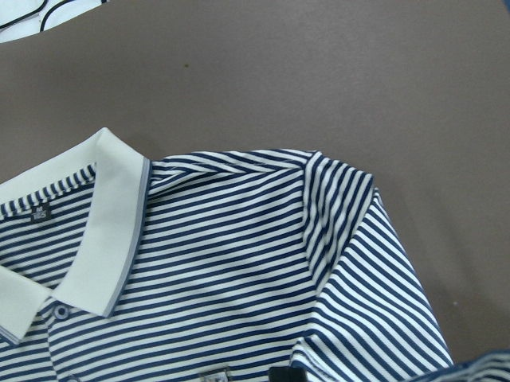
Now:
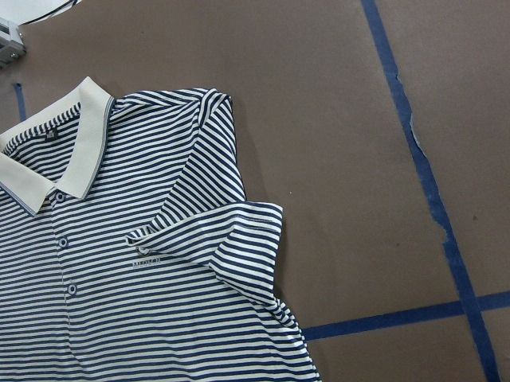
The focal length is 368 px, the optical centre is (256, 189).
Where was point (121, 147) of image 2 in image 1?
[168, 234]
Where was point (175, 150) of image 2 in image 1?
[261, 237]
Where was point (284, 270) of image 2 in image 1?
out of view
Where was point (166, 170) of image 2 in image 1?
[248, 270]
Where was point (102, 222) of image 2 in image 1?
[141, 350]
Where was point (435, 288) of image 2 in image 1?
out of view
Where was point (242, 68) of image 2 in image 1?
[355, 123]
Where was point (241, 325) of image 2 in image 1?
out of view
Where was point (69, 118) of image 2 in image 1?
[72, 188]
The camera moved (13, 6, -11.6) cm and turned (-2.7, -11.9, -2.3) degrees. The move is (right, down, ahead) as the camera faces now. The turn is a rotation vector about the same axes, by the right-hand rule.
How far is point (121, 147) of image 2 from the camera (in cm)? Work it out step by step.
Same point in image 1: (168, 234)
Lens distortion: small
Corrected for the turn = (168, 234) rotated by (2.7, 11.9, 2.3) degrees = (245, 214)
Parallax in x = 245 - 121 = 124 px
Pixels from centre = 245 - 256 = -11 px
Depth = (focal length * move right - pixels from centre * move ahead) / parallax = (368 * 13 - (-11) * (-11.6)) / 124 = (4784 - 127.6) / 124 = 4656.4 / 124 = 37.6 cm
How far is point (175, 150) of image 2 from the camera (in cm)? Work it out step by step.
Same point in image 1: (261, 237)
Lens distortion: small
Corrected for the turn = (261, 237) rotated by (2.7, 11.9, 2.3) degrees = (337, 222)
Parallax in x = 337 - 175 = 162 px
Pixels from centre = 337 - 256 = 81 px
Depth = (focal length * move right - pixels from centre * move ahead) / parallax = (368 * 13 - 81 * (-11.6)) / 162 = (4784 - (-939.6)) / 162 = 5723.6 / 162 = 35.3 cm
